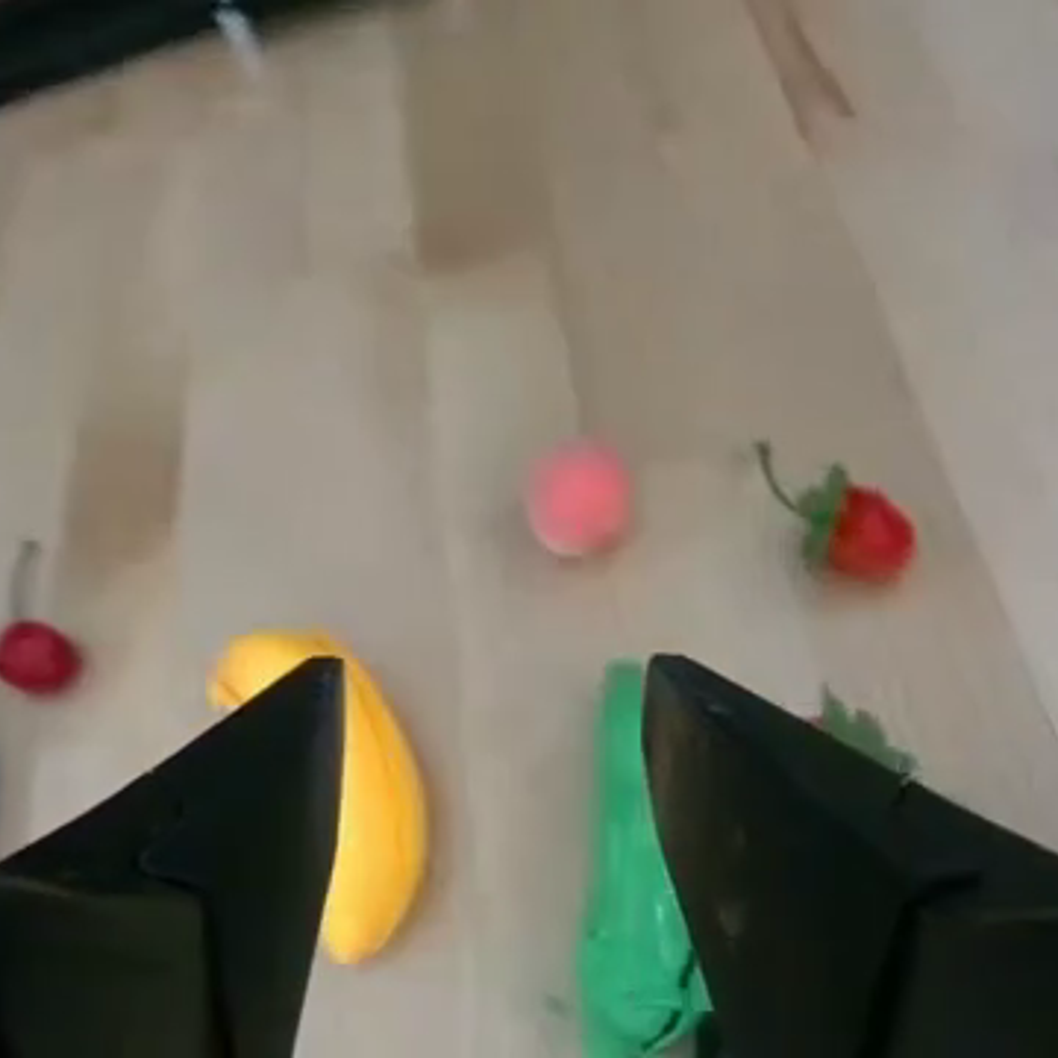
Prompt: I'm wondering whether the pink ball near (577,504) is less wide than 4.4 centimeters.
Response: yes

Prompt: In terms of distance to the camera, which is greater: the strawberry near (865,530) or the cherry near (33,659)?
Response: It's the cherry.

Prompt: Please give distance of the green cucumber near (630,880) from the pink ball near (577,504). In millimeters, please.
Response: The distance is about 101 millimeters.

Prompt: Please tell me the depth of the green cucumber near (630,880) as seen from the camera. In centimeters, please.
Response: I'd say 21.0 centimeters.

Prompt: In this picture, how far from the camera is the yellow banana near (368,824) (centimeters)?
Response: Estimated at 23.2 centimeters.

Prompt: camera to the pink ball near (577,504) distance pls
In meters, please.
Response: About 0.265 meters.

